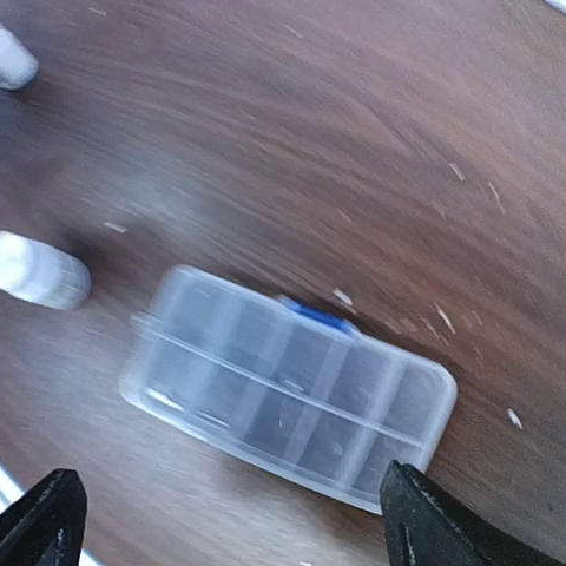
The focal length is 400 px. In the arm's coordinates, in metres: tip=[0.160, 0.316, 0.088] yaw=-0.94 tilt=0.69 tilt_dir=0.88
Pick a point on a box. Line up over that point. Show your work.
Box: at (289, 387)
Spot straight below the gripper: (270, 445)
Gap right in the picture: about 0.009 m
Gap up in the picture: about 0.027 m
Picture right, in the arm's axes = (cos(yaw), sin(yaw)) = (cos(-0.94), sin(-0.94)) = (0.590, -0.808)
Picture up, in the arm's axes = (-sin(yaw), cos(yaw)) = (0.808, 0.590)
Move = gap right * picture right + gap up * picture up = 0.009 * (0.590, -0.808) + 0.027 * (0.808, 0.590) = (0.027, 0.009) m
New position = tip + move = (0.160, 0.316) + (0.027, 0.009) = (0.187, 0.325) m
Distance to move = sqrt(0.027^2 + 0.009^2) = 0.028 m
Already lined up (within 0.02 m)? 0.028 >= 0.02, so no
